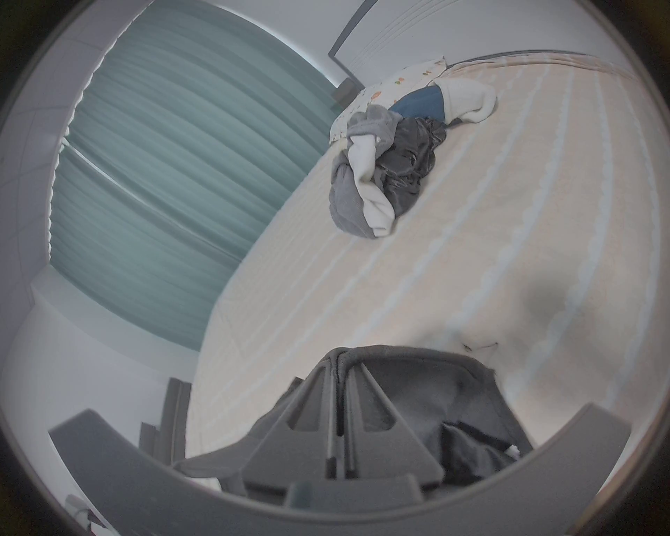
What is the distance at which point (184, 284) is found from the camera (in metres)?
1.512

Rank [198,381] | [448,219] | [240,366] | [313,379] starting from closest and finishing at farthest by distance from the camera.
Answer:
[313,379], [448,219], [240,366], [198,381]

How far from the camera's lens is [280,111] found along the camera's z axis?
1.087 metres

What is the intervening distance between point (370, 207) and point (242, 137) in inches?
56.87

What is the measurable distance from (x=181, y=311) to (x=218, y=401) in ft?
5.981

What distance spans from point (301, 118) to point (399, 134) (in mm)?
1361

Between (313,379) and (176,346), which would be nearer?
(313,379)

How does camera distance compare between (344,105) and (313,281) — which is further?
(344,105)

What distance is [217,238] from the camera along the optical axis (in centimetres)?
143.0

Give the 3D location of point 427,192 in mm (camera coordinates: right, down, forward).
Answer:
(148, -121, 256)

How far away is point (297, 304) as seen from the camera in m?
0.371

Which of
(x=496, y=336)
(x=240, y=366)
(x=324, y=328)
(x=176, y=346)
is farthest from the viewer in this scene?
(x=176, y=346)

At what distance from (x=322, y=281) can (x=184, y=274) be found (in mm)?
1834

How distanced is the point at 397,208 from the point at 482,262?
15.2 centimetres

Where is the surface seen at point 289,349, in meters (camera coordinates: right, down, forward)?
(-0.083, 0.149, 0.313)

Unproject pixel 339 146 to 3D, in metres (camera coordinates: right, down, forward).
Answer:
(0.025, -0.625, 0.826)

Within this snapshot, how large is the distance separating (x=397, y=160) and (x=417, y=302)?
0.205 metres

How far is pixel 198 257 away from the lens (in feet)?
4.731

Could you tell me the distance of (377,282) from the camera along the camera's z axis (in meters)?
0.246

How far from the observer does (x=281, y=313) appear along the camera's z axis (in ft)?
1.325

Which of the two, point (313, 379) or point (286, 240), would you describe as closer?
point (313, 379)

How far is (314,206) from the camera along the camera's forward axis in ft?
2.002

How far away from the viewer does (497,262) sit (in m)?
0.141
